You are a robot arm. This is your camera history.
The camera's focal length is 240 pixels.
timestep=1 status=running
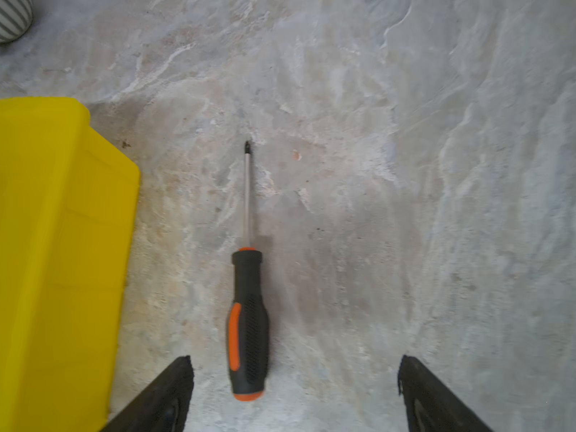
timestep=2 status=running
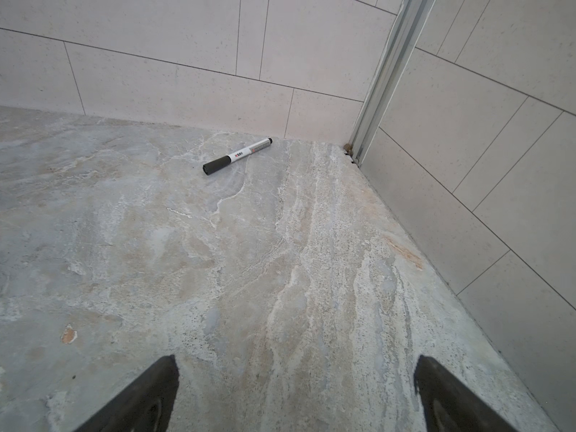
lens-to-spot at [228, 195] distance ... 29.4 cm.
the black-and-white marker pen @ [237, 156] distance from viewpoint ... 35.1 cm.
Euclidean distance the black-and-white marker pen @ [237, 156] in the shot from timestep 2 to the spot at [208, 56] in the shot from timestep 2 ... 15.6 cm.
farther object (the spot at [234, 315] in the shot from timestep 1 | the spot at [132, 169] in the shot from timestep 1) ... The spot at [132, 169] in the shot from timestep 1.
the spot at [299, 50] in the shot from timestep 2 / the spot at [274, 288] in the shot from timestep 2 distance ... 35.9 cm.
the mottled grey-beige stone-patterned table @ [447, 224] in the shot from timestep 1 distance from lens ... 19.2 cm.
